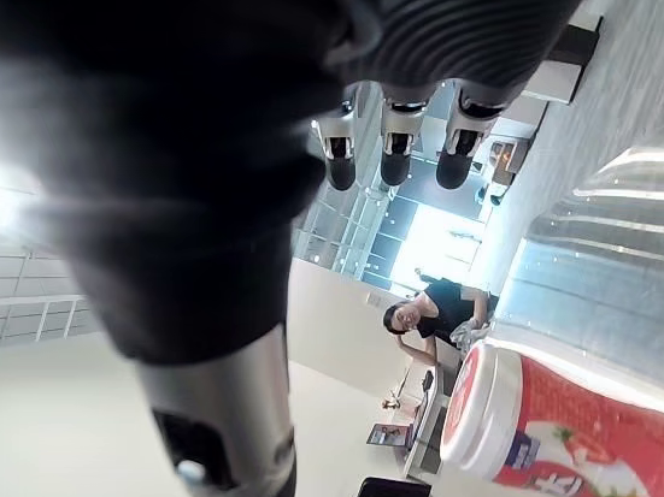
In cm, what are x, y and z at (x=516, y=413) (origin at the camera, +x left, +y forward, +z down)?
(-6.8, 13.2, 6.1)

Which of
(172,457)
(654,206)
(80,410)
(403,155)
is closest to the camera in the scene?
(172,457)

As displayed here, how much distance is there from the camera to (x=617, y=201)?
0.340 m

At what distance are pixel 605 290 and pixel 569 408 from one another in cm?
22.3

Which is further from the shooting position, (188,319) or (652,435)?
(652,435)

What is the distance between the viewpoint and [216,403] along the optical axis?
0.066 metres

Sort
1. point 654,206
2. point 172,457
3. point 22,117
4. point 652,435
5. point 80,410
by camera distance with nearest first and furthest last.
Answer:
point 22,117, point 172,457, point 652,435, point 654,206, point 80,410

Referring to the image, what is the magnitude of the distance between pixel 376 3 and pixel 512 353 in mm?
146

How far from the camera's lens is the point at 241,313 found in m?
0.062

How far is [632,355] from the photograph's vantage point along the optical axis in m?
0.236

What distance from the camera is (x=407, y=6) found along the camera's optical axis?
70mm

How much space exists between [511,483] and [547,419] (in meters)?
0.029

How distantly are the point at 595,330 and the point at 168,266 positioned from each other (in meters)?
0.349

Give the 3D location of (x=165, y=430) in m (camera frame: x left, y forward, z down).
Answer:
(0.032, 0.070, 0.035)

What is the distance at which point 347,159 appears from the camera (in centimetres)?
18.6

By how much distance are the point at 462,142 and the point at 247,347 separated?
14.1 centimetres

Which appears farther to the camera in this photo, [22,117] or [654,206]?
[654,206]

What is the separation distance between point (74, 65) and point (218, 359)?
47 mm

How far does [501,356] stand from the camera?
14.9cm

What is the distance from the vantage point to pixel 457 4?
2.72 inches

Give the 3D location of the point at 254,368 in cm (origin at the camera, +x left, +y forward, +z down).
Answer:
(1.4, 6.8, 2.2)

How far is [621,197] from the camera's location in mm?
334

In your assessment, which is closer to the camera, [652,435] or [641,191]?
[652,435]
